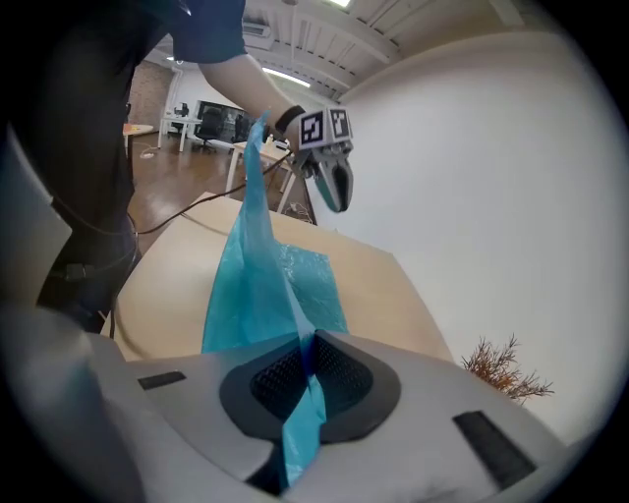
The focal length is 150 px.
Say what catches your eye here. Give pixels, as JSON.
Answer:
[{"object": "film", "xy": [260, 285]}]

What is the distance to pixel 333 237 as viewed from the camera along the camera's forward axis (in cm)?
66.6

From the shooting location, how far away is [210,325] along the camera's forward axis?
211 mm

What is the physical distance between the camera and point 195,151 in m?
2.928

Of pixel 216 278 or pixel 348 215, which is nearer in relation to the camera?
pixel 216 278

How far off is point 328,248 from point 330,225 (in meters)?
1.342

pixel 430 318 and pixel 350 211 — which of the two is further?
pixel 350 211

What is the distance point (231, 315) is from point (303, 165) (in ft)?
1.053

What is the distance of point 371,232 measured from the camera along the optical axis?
1.138m

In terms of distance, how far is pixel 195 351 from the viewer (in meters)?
0.169

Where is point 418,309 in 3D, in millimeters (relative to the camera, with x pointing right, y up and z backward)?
(445, -247, -549)

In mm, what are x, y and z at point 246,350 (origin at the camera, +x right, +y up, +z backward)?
(-40, -56, -71)

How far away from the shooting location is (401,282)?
65.7cm

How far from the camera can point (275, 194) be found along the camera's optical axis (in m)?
2.807

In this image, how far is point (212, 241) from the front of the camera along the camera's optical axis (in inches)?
13.54

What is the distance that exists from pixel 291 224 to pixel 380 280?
0.433 metres

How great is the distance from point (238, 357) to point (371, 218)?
128.2cm

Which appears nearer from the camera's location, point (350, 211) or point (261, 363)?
point (261, 363)
